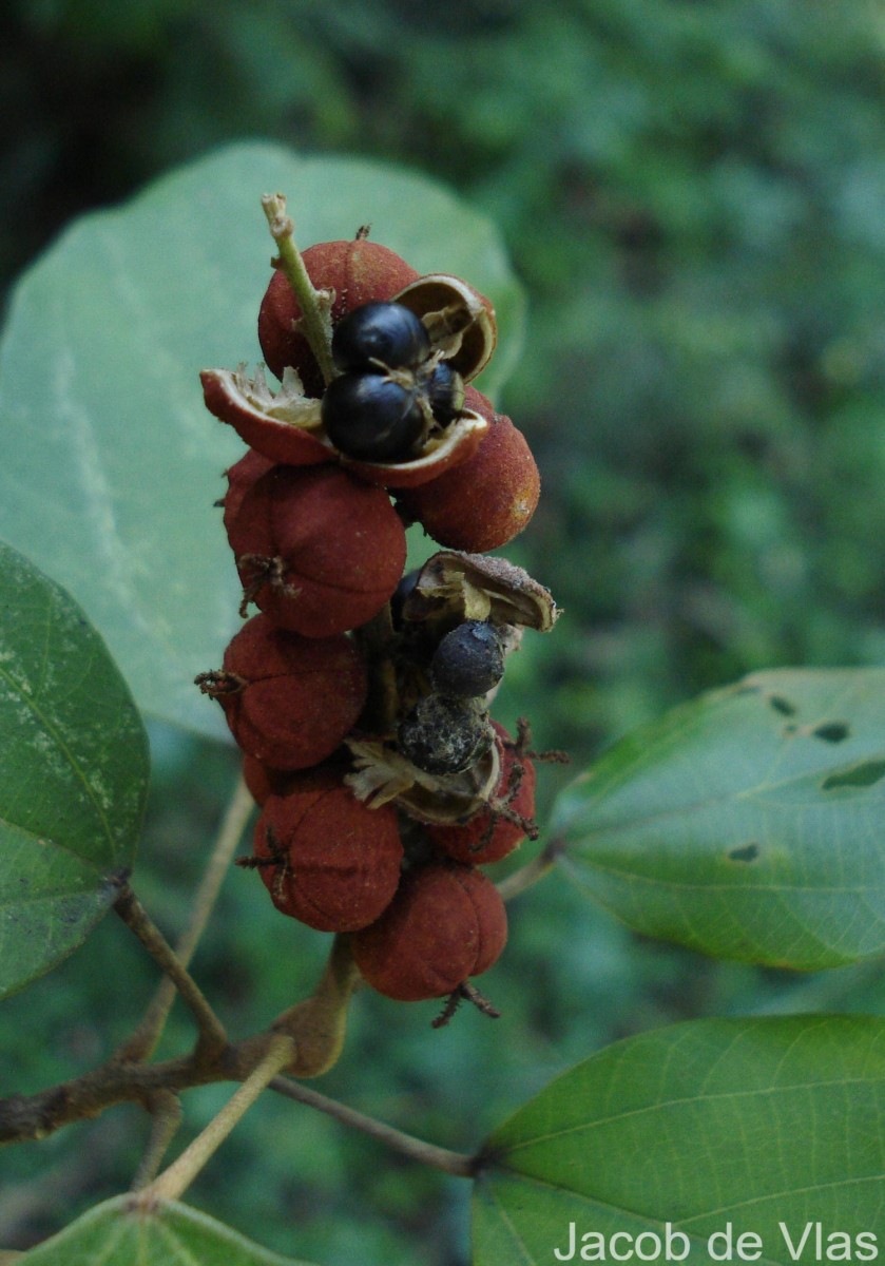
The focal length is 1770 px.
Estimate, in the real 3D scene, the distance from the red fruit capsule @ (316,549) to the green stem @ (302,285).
0.5 inches
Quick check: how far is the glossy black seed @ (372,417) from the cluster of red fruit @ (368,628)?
0.6 inches
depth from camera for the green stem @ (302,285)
3.6 inches
